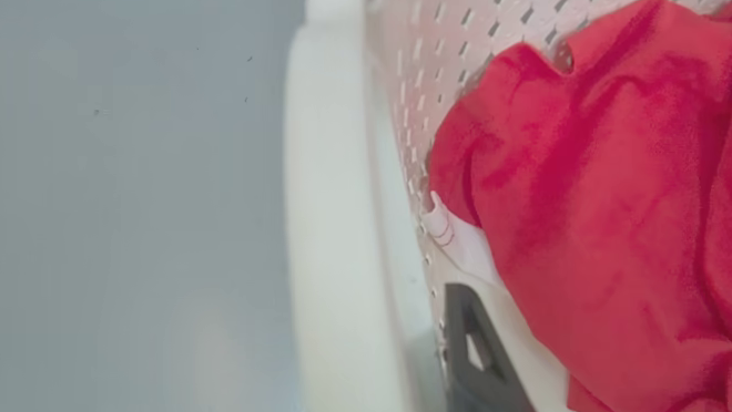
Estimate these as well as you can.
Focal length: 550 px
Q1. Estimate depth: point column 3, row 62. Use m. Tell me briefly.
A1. Close to 0.415 metres.

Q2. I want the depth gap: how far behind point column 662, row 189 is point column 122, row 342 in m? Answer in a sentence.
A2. Depth difference is 0.222 metres.

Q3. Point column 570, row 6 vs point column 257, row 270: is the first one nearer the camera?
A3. Yes

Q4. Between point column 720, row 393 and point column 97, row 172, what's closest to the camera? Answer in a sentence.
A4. That's point column 720, row 393.

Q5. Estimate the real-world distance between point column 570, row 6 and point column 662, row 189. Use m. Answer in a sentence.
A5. My estimate is 0.065 metres.

